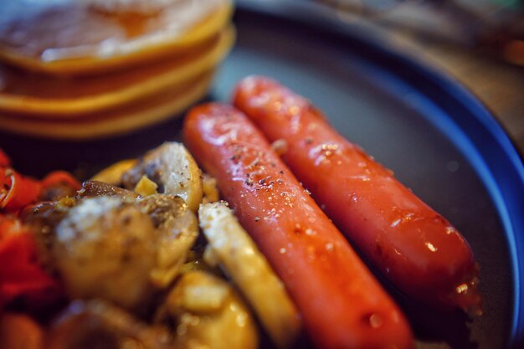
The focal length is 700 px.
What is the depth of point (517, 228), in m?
0.222
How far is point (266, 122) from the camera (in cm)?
25.0
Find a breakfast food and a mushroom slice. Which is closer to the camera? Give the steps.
Breakfast food: pixel (366, 200), depth ≈ 20.9 cm
Mushroom slice: pixel (106, 250), depth ≈ 17.5 cm
Depths: 17.5 < 20.9
Closer to the camera: mushroom slice
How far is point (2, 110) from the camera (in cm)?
26.1
